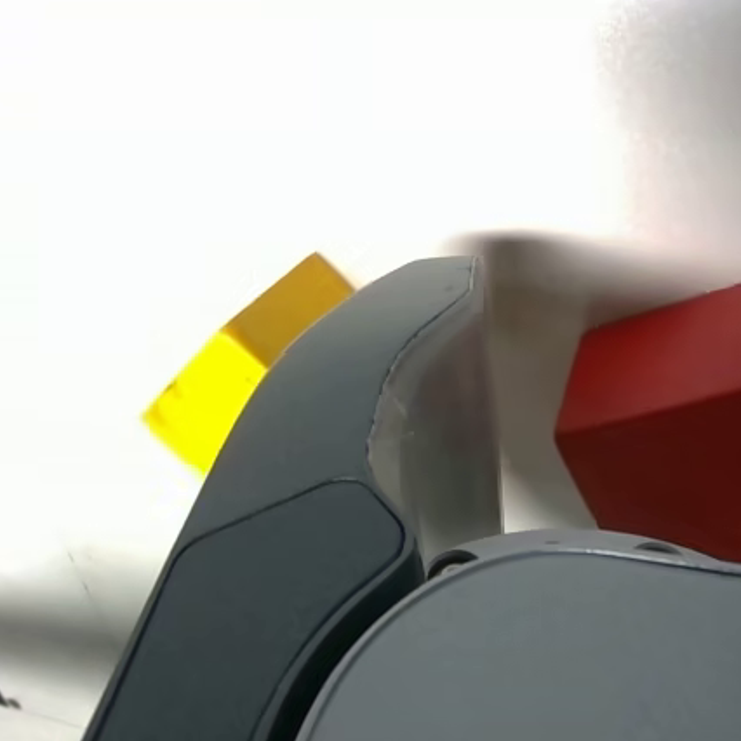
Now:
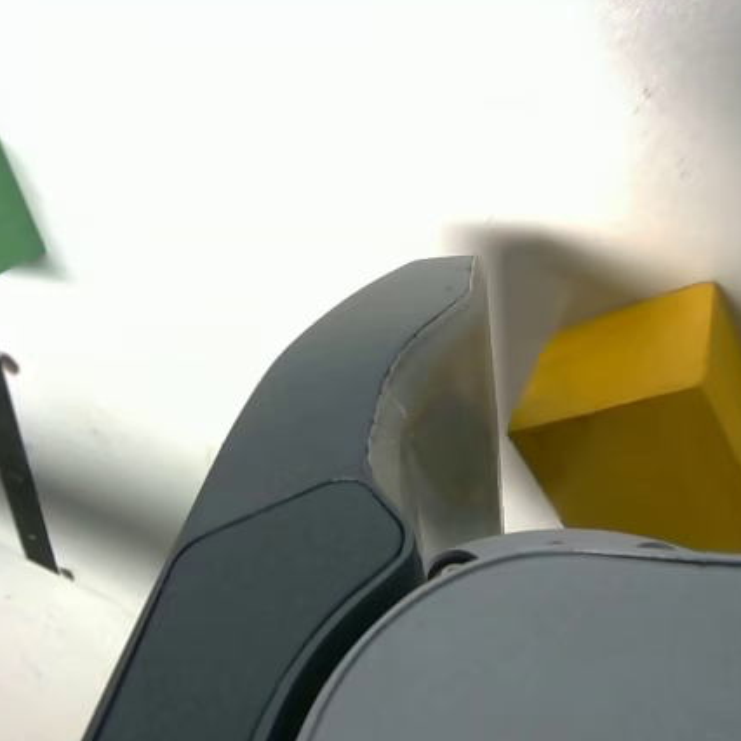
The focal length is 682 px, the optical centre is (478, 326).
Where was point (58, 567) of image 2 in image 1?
[3, 698]
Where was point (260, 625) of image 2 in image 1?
on the gripper
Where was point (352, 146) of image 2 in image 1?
[31, 226]
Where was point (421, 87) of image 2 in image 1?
[51, 161]
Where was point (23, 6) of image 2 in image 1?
out of view
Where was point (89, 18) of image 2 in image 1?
out of view
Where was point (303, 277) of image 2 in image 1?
[51, 349]
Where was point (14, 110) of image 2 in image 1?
out of view
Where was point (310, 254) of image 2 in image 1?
[46, 327]
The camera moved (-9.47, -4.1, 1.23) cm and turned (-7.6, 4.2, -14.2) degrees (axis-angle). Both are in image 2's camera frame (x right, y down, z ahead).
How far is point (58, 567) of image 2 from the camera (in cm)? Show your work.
Match in image 1: (3, 698)
Lens distortion: small
With the camera's turn undone = (3, 698) rotated by (7.6, -4.2, 14.2) degrees = (-116, 475)
Parallax in x = -116 - 58 = -174 px
Pixels from centre = -116 - 478 = -594 px
Depth = (focal length * move right - pixels from centre * move ahead) / parallax = (682 * (-9.47) - (-594) * 1.23) / (-174) = (-6458.54 - (-730.62)) / (-174) = -5727.92 / (-174) = 32.9 cm
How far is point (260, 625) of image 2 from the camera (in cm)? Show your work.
Match in image 1: it moves with the camera, so can't triangulate
Depth ≈ 6.2 cm
